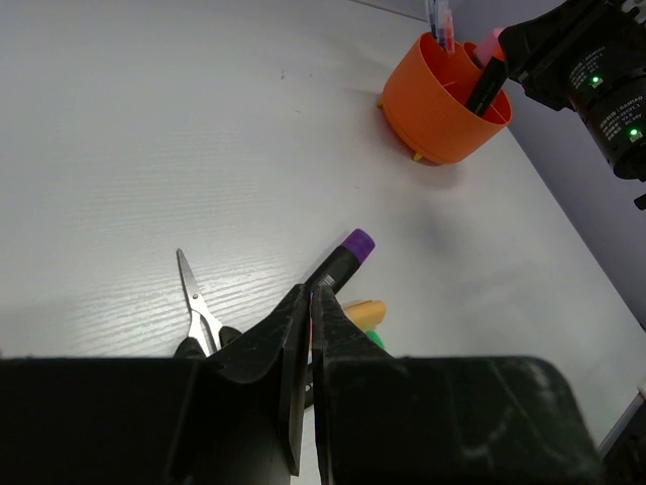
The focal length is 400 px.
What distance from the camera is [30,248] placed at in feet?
0.787

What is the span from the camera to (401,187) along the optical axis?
46.2cm

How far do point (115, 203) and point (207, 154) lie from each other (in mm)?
93

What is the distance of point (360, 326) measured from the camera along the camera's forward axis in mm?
318

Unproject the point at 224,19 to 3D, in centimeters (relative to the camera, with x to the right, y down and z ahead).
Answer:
(-11.6, -26.1, 44.8)

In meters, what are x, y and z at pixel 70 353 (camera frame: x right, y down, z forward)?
(-0.147, 0.060, 0.224)

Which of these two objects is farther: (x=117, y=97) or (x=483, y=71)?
(x=483, y=71)

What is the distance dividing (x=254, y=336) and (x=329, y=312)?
2.5 cm

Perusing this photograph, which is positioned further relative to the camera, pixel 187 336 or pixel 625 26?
pixel 625 26

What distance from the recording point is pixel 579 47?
12.19 inches

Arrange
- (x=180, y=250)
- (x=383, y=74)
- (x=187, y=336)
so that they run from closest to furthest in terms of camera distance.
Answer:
1. (x=187, y=336)
2. (x=180, y=250)
3. (x=383, y=74)

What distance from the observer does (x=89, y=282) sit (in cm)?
24.7

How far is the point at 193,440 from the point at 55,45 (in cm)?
39.2

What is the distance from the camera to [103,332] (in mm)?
237

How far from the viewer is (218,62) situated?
408 mm

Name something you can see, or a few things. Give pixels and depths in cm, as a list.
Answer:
- orange cup [435, 107]: 43.5 cm

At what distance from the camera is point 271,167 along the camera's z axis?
0.372 meters

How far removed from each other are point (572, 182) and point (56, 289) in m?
0.778
